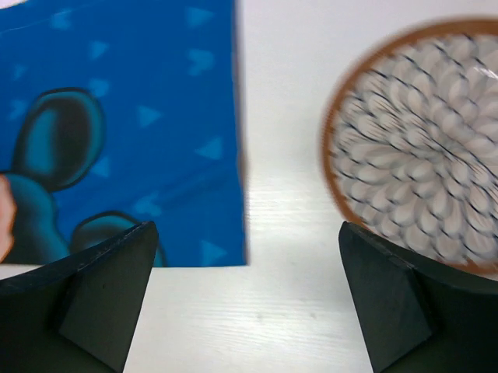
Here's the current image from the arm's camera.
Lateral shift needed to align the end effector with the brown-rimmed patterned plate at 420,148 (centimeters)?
right 16 centimeters
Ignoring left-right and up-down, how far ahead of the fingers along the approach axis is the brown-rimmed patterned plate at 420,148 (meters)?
0.12 meters
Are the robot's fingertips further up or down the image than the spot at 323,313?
up
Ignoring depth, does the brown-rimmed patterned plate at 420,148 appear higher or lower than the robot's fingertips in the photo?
higher
